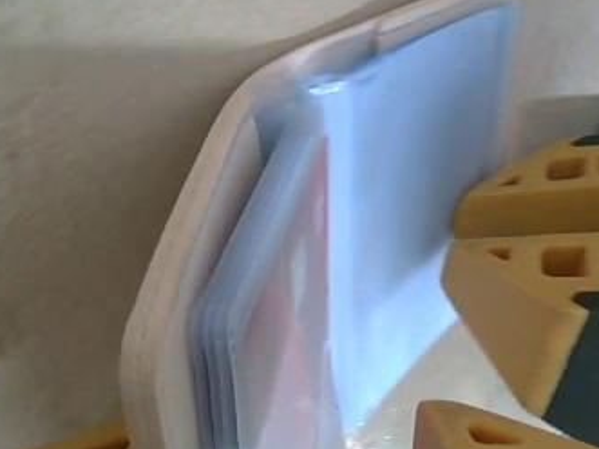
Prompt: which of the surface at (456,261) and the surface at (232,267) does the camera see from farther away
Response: surface at (456,261)

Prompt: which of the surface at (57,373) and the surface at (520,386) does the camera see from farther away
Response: surface at (520,386)

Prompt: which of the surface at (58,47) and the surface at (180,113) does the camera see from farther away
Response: surface at (180,113)

